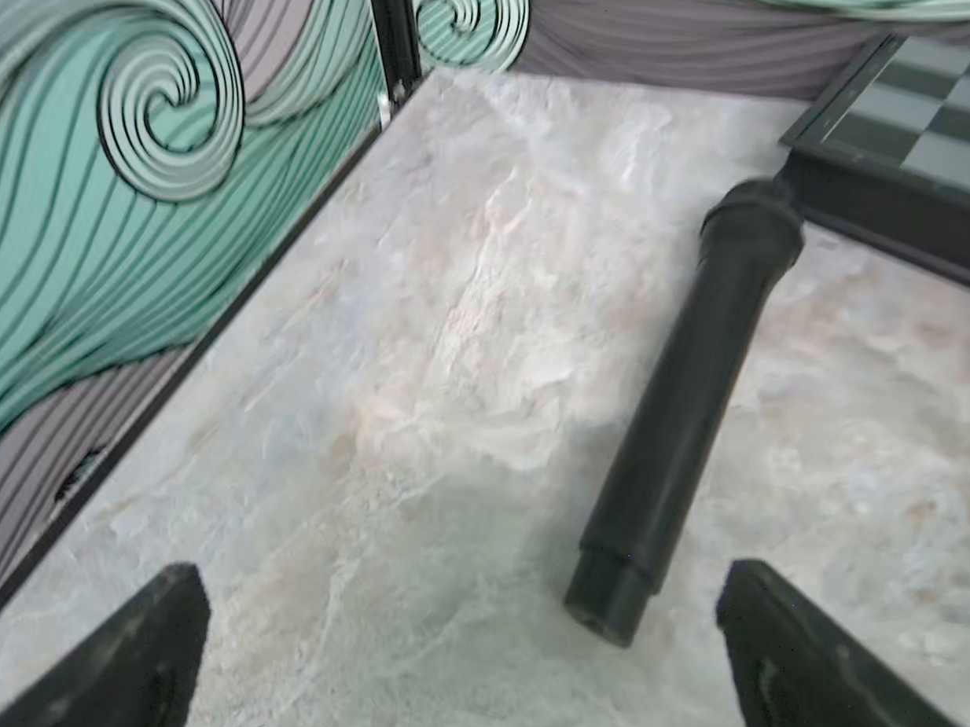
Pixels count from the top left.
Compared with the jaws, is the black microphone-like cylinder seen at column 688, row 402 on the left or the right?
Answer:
right
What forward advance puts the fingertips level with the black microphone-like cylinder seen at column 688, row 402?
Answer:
4.5 in
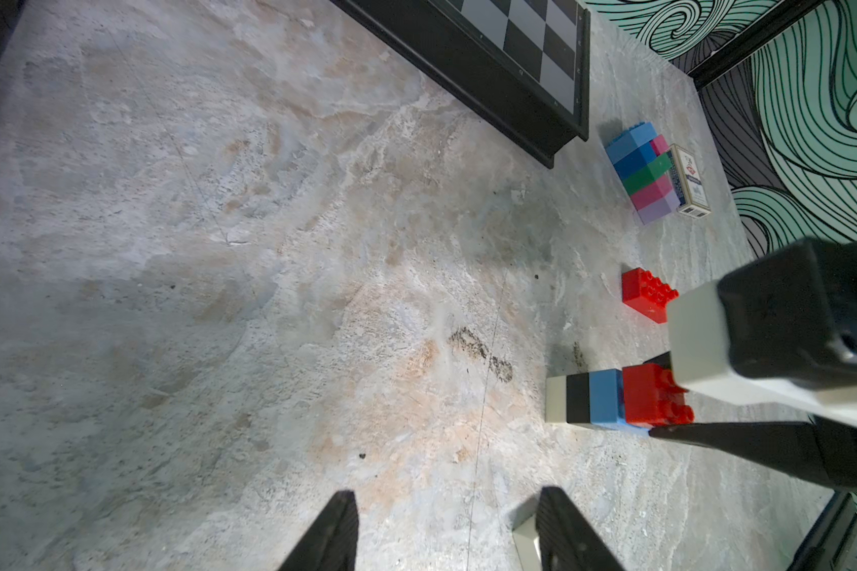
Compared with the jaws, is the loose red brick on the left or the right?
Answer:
right
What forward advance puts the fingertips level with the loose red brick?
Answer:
9.4 in
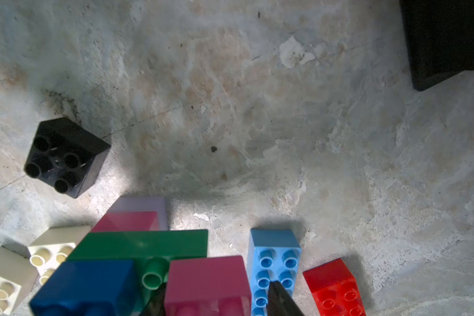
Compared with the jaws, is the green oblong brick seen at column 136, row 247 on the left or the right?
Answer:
left
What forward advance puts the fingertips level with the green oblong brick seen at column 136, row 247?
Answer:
0.4 in
